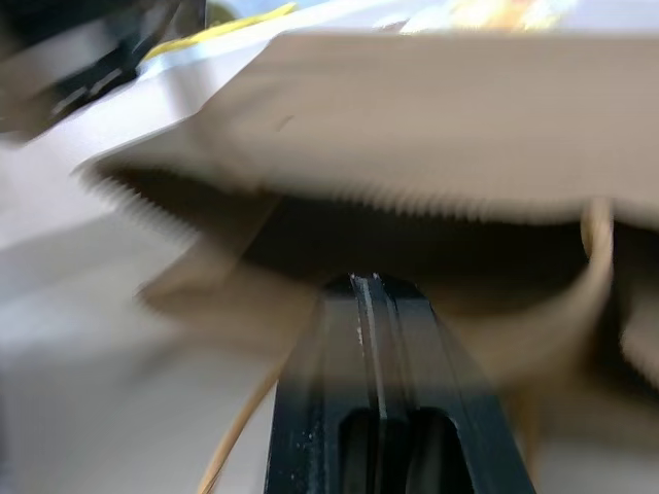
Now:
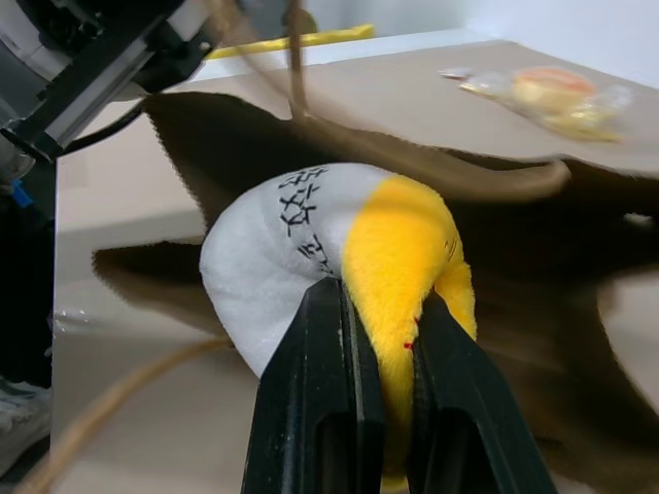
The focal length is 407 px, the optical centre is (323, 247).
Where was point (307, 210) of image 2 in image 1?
moved
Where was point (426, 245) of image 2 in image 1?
moved
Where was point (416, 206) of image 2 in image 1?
moved
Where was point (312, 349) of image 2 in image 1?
on the gripper
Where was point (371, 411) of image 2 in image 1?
on the gripper
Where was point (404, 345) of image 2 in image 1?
moved
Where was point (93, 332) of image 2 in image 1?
[27, 361]
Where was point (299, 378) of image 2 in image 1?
on the gripper
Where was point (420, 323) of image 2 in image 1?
on the gripper
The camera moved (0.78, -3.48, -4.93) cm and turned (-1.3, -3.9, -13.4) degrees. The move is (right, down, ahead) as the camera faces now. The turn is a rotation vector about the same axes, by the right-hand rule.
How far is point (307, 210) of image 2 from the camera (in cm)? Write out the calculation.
Match in image 1: it moved, so can't triangulate
Depth by eye ≈ 9.3 cm
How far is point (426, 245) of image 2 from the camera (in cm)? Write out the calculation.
Match in image 1: it moved, so can't triangulate
Depth by eye ≈ 7.7 cm
